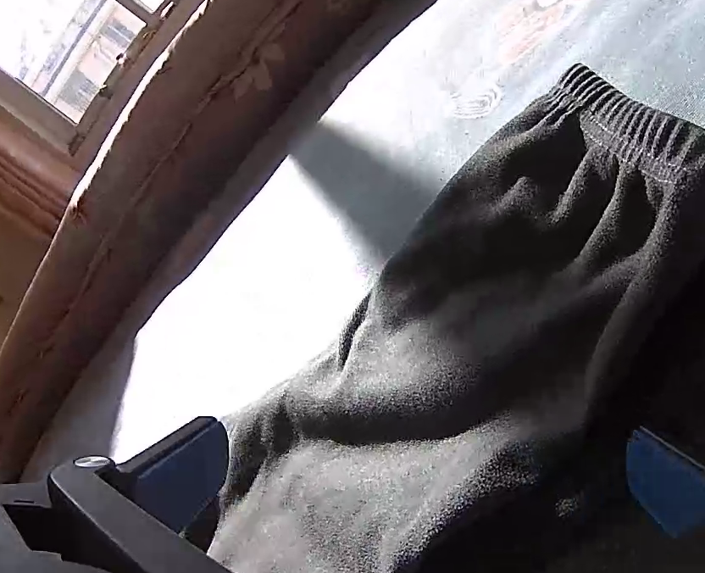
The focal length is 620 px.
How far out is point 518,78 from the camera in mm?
331

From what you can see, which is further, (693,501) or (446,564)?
(446,564)

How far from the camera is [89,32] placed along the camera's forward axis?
6.922 ft

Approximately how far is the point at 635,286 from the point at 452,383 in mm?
74

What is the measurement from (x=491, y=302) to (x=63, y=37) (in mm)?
2444

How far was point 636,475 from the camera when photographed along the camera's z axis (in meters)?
0.102

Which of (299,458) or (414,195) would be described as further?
(414,195)

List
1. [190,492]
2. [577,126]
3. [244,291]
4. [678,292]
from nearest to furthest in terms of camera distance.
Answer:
[190,492] → [678,292] → [577,126] → [244,291]

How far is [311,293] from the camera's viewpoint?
400 mm

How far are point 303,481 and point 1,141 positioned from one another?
97.62 inches

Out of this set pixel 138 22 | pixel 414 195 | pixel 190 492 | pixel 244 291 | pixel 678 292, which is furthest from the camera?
pixel 138 22

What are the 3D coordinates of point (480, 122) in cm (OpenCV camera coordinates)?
(7.0, -9.1, 33.8)

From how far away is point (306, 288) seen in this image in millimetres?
413

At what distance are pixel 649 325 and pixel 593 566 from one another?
0.059 metres

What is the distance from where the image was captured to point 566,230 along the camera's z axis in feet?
0.612

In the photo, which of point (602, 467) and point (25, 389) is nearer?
point (602, 467)

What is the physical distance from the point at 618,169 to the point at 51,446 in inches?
45.50

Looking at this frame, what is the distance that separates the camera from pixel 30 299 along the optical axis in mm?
1125

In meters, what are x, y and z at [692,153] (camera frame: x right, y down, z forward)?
(0.083, -0.033, 0.137)

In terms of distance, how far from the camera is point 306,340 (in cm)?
36.4

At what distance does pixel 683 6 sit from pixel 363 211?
0.233m

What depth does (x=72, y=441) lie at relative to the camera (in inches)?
35.23

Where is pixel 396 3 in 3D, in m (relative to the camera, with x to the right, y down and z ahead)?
(0.045, -0.332, 0.691)
